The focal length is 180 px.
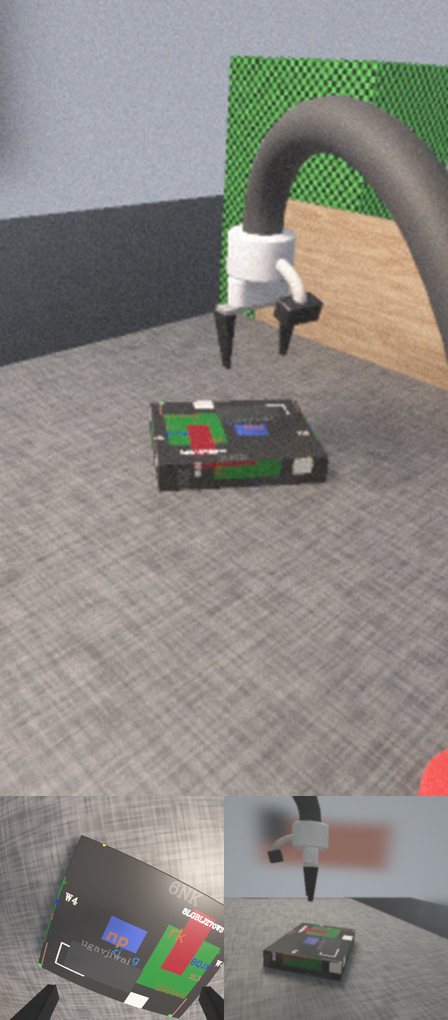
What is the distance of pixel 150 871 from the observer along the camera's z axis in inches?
6.51

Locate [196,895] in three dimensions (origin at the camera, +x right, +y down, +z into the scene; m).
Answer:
(0.083, -0.013, 0.165)

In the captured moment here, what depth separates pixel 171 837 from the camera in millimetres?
189

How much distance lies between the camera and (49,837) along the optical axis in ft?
0.674

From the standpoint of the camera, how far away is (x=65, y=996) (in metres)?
0.267

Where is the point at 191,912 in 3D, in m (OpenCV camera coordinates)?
(0.080, 0.005, 0.170)

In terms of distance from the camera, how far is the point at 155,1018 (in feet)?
0.854

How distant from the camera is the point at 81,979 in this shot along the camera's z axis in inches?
8.15

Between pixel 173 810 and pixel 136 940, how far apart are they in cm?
15.3

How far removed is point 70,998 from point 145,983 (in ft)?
0.462

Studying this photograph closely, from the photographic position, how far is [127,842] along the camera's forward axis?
0.197 metres

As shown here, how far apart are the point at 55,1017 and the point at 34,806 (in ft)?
1.126

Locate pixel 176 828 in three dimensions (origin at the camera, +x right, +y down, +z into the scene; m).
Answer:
(0.072, -0.092, 0.185)

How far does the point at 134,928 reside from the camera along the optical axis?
0.182 metres

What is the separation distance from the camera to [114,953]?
192 mm
